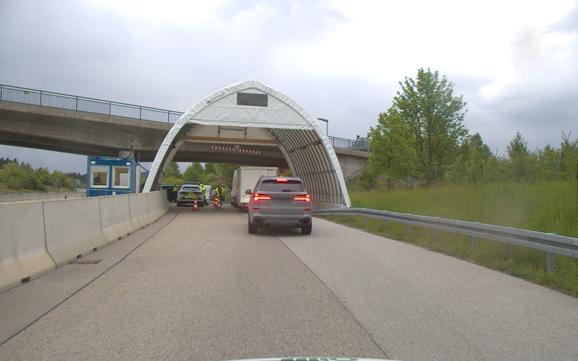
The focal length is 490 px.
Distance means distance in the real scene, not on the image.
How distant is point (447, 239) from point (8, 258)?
10.9 m

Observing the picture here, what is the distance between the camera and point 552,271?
7.82m

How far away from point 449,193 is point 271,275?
13453 millimetres

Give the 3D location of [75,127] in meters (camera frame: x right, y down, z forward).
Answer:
(-17.41, -3.81, 38.82)

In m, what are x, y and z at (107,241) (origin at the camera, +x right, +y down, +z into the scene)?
(-4.56, 1.48, 11.91)

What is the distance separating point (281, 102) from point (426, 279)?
18863mm

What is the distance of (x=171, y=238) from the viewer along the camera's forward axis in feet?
44.7

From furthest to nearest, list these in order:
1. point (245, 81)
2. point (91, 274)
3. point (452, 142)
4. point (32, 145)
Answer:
point (32, 145) → point (452, 142) → point (245, 81) → point (91, 274)

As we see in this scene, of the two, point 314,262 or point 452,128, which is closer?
point 314,262

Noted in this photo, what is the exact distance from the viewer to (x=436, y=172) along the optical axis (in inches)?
1670

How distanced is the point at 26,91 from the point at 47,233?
102 ft

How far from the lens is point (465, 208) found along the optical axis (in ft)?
54.7

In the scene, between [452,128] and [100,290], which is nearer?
[100,290]

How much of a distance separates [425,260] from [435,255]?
840mm

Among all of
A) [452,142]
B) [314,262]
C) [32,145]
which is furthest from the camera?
[32,145]

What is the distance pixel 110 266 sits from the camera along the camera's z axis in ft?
29.5

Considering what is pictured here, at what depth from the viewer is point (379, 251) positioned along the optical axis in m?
11.2

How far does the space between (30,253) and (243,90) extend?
1828 centimetres

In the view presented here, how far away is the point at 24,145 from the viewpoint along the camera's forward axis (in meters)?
45.6

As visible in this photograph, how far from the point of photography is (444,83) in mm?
41952

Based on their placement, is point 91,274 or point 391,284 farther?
point 91,274

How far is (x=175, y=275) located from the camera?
7.97 metres

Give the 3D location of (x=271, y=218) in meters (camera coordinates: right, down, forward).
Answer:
(-0.64, 1.15, 14.19)
